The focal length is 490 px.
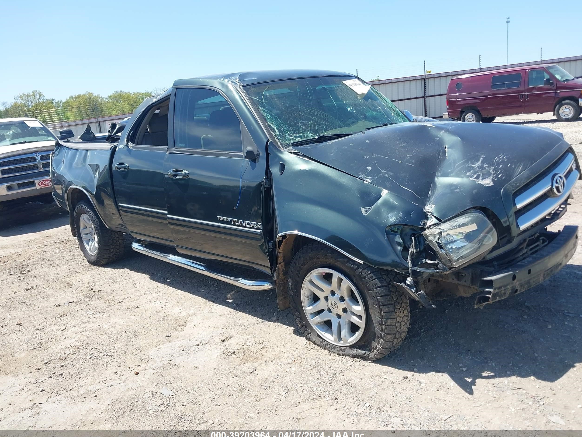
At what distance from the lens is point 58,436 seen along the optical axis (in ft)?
9.96

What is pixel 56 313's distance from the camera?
16.1 feet

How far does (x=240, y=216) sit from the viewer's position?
3.87m

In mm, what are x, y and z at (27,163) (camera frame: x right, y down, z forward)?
(-4946, -1027, 9289)

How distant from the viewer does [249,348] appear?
379cm

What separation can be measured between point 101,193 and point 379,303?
3650mm

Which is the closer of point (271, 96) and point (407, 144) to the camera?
point (407, 144)

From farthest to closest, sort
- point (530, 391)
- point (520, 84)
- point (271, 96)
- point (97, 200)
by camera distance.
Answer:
point (520, 84) > point (97, 200) > point (271, 96) > point (530, 391)

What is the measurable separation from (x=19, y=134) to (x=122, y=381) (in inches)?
348

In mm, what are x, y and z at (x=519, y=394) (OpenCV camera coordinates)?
(1315, 1011, 2848)

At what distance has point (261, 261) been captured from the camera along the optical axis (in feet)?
12.7

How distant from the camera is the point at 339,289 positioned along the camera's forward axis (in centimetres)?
337

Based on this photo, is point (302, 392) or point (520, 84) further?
point (520, 84)

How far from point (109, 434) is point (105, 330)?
5.15ft

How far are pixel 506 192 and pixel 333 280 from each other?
122 cm

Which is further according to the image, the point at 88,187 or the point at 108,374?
the point at 88,187

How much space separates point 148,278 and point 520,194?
4.10m

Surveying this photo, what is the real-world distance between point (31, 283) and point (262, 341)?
11.5 feet

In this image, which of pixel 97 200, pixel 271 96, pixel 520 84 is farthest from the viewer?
pixel 520 84

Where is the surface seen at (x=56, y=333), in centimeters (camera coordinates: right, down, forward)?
(-211, 104, 447)

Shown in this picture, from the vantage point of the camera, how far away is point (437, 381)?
3078 mm

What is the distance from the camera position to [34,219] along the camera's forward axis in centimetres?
992

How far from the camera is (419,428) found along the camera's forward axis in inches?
106
